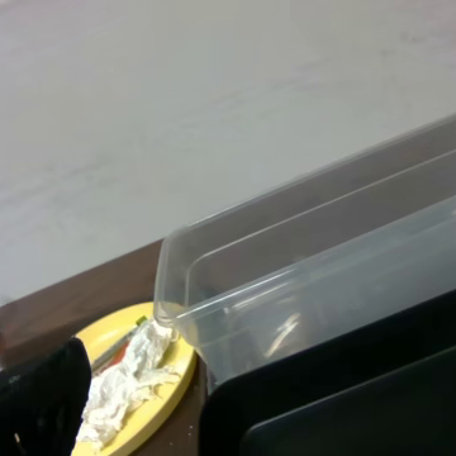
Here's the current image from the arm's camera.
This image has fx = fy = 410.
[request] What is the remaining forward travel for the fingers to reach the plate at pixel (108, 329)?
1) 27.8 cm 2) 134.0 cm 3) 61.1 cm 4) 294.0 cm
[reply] 1)
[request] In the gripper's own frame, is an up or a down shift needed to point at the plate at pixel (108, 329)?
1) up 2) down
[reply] 2)
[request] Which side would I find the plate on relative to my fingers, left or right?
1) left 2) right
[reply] 1)
